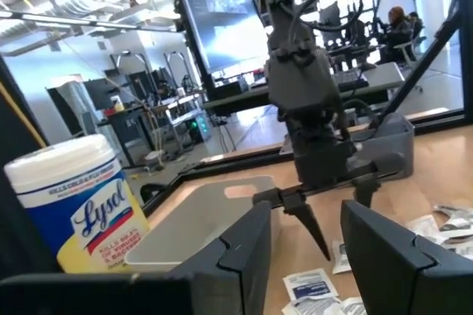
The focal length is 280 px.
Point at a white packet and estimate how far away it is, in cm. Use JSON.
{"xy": [308, 283], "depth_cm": 30.7}
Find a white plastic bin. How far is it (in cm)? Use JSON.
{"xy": [209, 211], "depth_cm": 46.5}
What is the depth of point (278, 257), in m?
0.370
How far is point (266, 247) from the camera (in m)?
0.089
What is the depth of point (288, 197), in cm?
33.1
